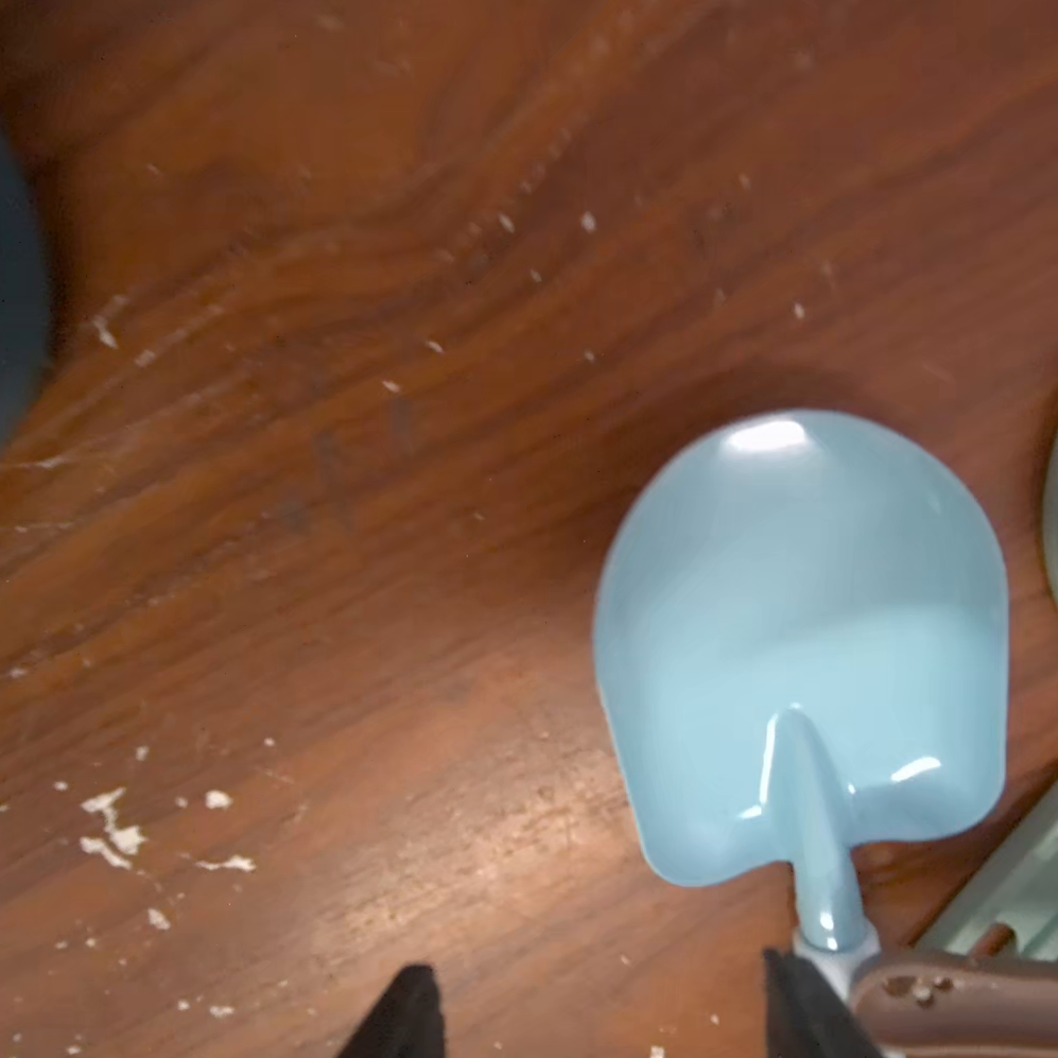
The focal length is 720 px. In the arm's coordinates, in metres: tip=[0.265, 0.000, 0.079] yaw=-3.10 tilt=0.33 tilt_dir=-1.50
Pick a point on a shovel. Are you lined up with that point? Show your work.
Shovel: pixel (799, 637)
Going straight down, the gripper lands at: (567, 802)
Gap right in the image ≈ 0.046 m
Gap up in the image ≈ 0.037 m
Image right, in the arm's axes = (cos(yaw), sin(yaw)) = (cos(-3.10), sin(-3.10)) = (-0.999, -0.042)
Image up, in the arm's axes = (-sin(yaw), cos(yaw)) = (0.042, -0.999)
Move = gap right × image right + gap up × image up = 0.046 × (-0.999, -0.042) + 0.037 × (0.042, -0.999) = (-0.044, -0.039) m
Target = tip + move = (0.265, 0.000) + (-0.044, -0.039) = (0.221, -0.039) m
Length of the move = √((-0.044)² + (-0.039)²) = 0.059 m
Lined up (within 0.02 m)? 0.059 ≥ 0.02, so no
